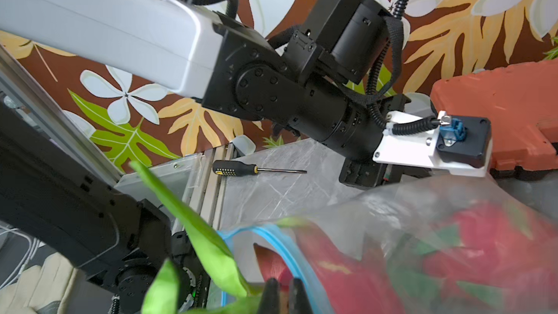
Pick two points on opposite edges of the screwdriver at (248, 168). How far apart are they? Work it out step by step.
True span ≈ 19.0 cm
Edge pixels: (212, 167), (307, 172)
Span in pixels = √((307 − 212)² + (172 − 167)²) = 95 px
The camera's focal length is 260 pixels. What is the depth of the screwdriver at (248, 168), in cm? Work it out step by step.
Distance from the camera = focal length × true span ÷ span in pixels = 260 × 19.0 ÷ 95 = 52.0 cm
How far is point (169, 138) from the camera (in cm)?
57.3
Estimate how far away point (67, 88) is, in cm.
48.5
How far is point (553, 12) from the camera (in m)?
0.447
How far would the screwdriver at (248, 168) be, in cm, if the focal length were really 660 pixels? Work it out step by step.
Distance from the camera = focal length × true span ÷ span in pixels = 660 × 19.0 ÷ 95 = 132.0 cm
